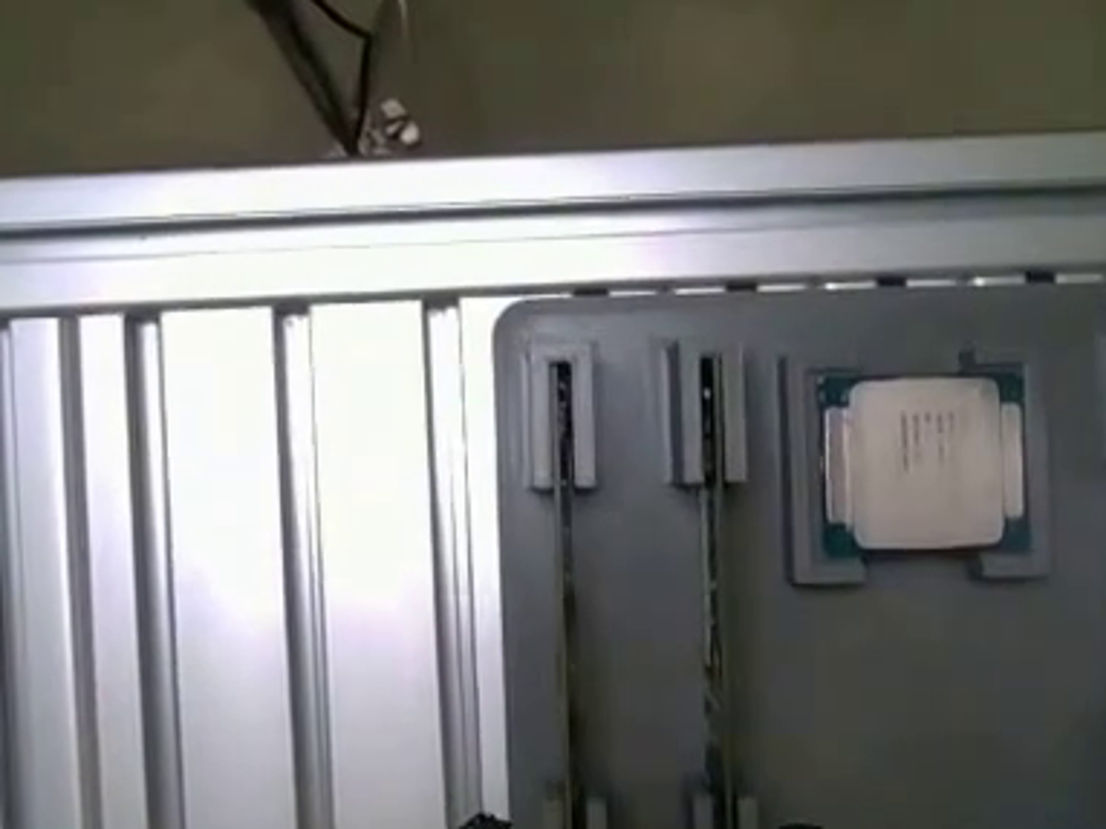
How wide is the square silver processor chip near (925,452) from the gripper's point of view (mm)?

Approx. 49 mm.

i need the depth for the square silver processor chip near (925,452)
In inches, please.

Approx. 10.9 in.

